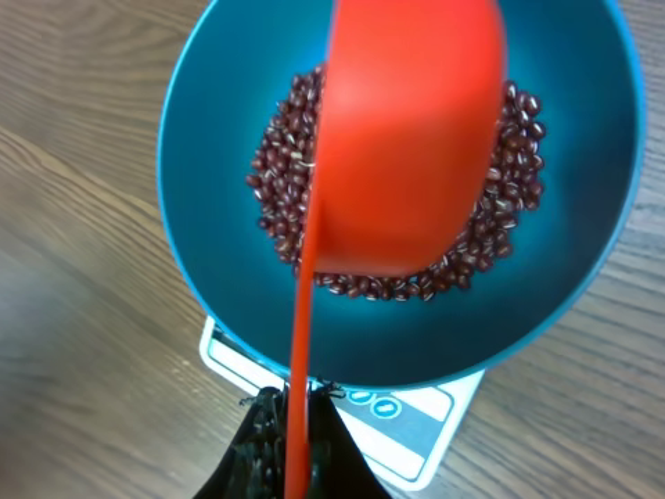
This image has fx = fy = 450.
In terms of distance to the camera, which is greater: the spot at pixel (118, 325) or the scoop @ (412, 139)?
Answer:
the spot at pixel (118, 325)
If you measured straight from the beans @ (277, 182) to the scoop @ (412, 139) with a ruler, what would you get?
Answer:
about 133 mm
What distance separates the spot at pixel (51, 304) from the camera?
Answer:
about 346 mm
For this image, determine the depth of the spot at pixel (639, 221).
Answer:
about 214 mm
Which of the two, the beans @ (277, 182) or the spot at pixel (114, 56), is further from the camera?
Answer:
the spot at pixel (114, 56)
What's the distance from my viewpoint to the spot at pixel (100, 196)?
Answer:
about 328 mm
